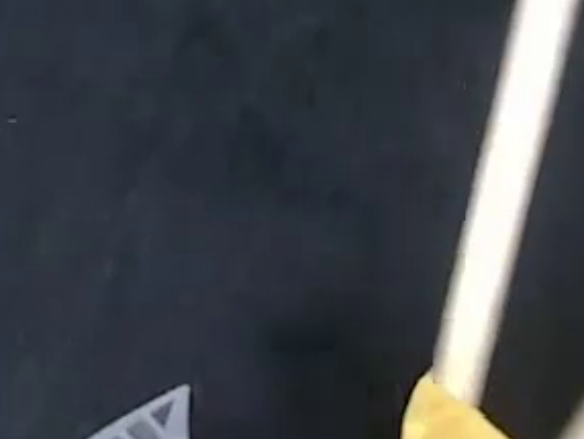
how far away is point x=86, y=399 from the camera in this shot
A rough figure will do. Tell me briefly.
Maybe 6 inches.
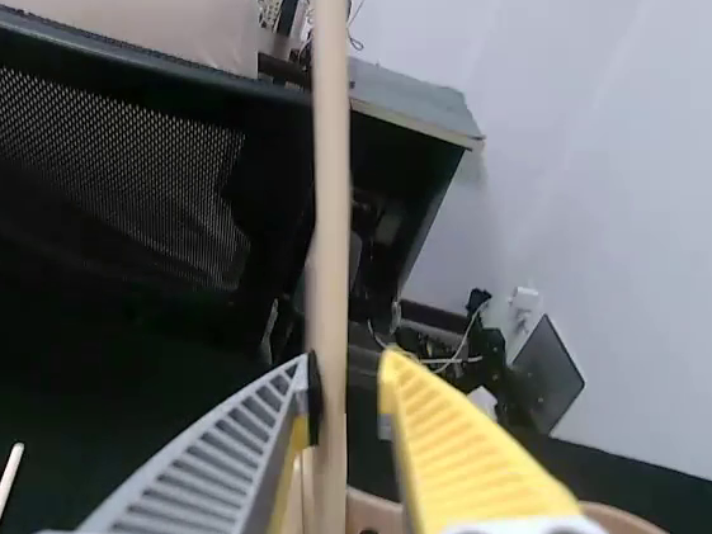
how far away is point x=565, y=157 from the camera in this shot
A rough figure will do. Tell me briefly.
Maybe 66 inches.
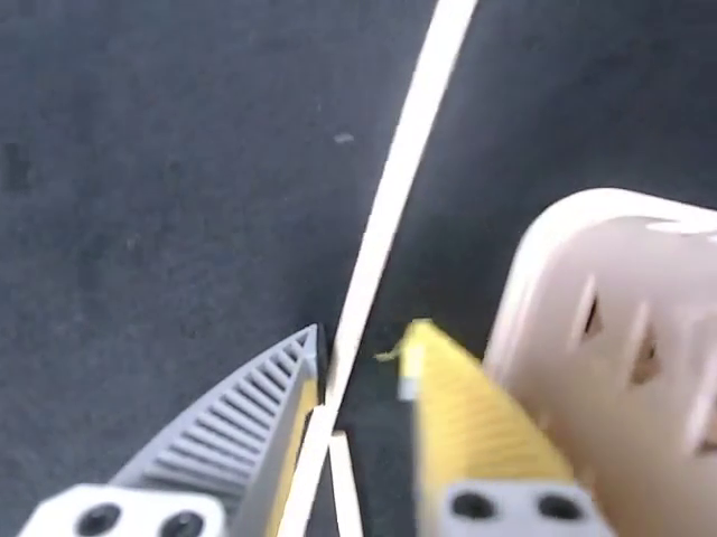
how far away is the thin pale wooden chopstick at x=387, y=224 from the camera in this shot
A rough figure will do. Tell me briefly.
Maybe 5 inches.
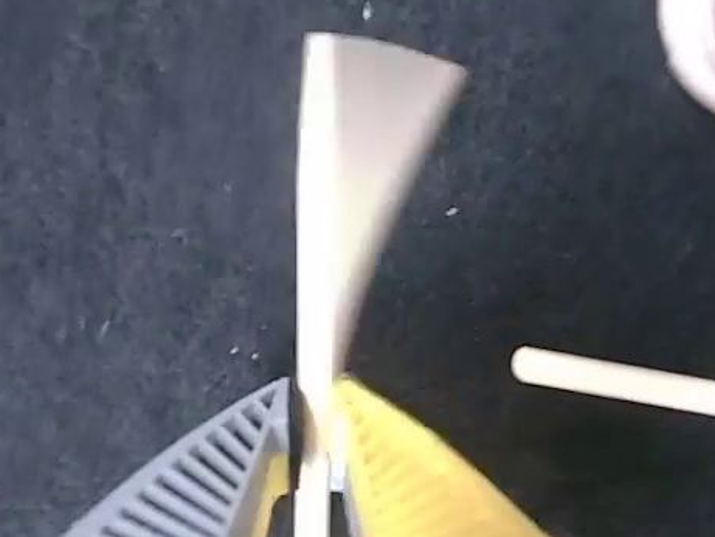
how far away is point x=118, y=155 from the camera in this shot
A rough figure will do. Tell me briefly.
Maybe 4 inches.
